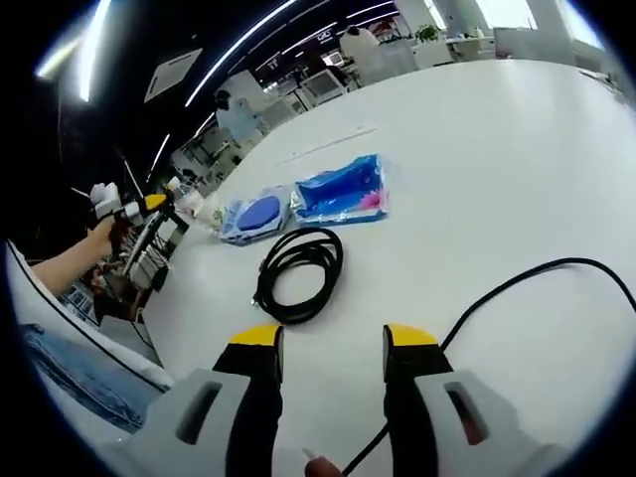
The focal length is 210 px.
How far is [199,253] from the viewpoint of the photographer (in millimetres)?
458

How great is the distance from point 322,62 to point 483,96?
9.313ft

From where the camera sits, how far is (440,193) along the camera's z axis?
0.20 metres

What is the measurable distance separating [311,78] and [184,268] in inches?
104.01

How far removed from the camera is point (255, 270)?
281mm

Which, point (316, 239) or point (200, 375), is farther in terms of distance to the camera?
point (316, 239)

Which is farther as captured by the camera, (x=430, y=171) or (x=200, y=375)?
(x=430, y=171)

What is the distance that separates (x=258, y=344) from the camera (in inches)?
3.26

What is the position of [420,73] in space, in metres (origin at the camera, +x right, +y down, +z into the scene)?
(0.374, -0.645, 0.597)

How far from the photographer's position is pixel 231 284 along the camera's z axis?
0.29 metres

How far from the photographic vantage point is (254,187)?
531 mm

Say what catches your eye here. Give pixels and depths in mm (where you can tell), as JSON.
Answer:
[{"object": "disc packet", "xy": [256, 214], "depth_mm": 369}, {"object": "black cable coil", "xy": [301, 275]}, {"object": "blue-printed packet", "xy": [343, 189], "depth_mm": 269}, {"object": "loose black cord", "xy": [517, 278]}]

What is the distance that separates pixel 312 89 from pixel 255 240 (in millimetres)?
2718

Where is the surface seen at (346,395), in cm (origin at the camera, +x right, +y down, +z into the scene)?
(1.4, 12.1, 12.1)

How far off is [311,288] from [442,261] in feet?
0.42

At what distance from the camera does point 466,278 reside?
134mm

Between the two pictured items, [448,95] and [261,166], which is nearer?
[448,95]

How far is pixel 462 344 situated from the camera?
10.6 centimetres
